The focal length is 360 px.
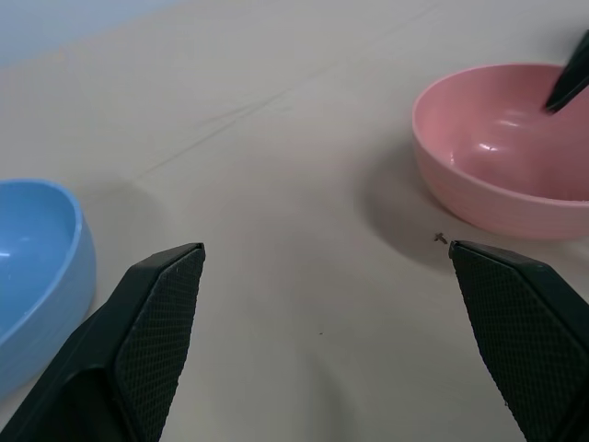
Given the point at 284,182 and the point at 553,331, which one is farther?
the point at 284,182

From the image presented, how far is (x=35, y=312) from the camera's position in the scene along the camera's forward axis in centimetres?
15.2

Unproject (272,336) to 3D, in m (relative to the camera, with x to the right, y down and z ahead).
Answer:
(-0.011, 0.058, 0.185)

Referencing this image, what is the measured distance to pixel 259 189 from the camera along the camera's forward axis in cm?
27.1

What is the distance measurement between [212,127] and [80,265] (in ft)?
0.637

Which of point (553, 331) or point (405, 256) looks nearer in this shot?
point (553, 331)

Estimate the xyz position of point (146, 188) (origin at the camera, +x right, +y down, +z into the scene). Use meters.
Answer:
(-0.117, -0.027, 0.287)

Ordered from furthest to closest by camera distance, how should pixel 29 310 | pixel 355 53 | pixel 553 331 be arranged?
pixel 355 53
pixel 29 310
pixel 553 331

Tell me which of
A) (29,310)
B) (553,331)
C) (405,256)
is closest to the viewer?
(553,331)

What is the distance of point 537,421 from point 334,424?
10.7cm

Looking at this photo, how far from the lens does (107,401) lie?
5.7 cm

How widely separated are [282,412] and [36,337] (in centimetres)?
11.3

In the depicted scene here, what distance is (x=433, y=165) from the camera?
19.7 cm

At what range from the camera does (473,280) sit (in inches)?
3.53

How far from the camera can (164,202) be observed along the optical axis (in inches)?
10.77

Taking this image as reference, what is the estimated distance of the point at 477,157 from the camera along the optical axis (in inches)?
10.13

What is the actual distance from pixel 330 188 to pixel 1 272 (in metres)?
0.217

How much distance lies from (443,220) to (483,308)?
15.2 cm

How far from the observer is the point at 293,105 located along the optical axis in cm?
34.6

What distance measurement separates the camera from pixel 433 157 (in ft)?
0.634

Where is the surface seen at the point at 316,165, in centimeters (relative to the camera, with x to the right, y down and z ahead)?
(1.7, -4.4, 28.1)
